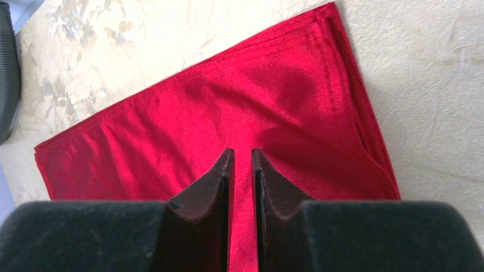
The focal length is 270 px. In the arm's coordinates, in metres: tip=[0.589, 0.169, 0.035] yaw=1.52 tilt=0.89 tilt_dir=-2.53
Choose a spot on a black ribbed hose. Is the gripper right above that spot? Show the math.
Black ribbed hose: pixel (3, 45)
Going straight down, the gripper lands at: (255, 147)
Offset right in the image ≈ -0.358 m
Offset up in the image ≈ 0.068 m
Image right, in the arm's axes = (cos(yaw), sin(yaw)) = (cos(1.52), sin(1.52)) = (0.051, 0.999)
Image up, in the arm's axes = (-sin(yaw), cos(yaw)) = (-0.999, 0.051)
Move = offset right × image right + offset up × image up = -0.358 × (0.051, 0.999) + 0.068 × (-0.999, 0.051) = (-0.086, -0.354) m
Goal = tip + move = (0.589, 0.169) + (-0.086, -0.354) = (0.503, -0.185) m
Distance to move = √((-0.086)² + (-0.354)²) = 0.364 m
Lined up (within 0.02 m)? 0.364 ≥ 0.02, so no
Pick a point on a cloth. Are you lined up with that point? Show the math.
Cloth: pixel (272, 97)
Going straight down, the gripper lands at: (255, 147)
Offset right in the image ≈ 0.011 m
Offset up in the image ≈ 0.031 m
Image right, in the arm's axes = (cos(yaw), sin(yaw)) = (cos(1.52), sin(1.52)) = (0.051, 0.999)
Image up, in the arm's axes = (-sin(yaw), cos(yaw)) = (-0.999, 0.051)
Move = offset right × image right + offset up × image up = 0.011 × (0.051, 0.999) + 0.031 × (-0.999, 0.051) = (-0.030, 0.013) m
Goal = tip + move = (0.589, 0.169) + (-0.030, 0.013) = (0.559, 0.182) m
Distance to move = √((-0.030)² + 0.013²) = 0.033 m
Lined up (within 0.02 m)? 0.033 ≥ 0.02, so no
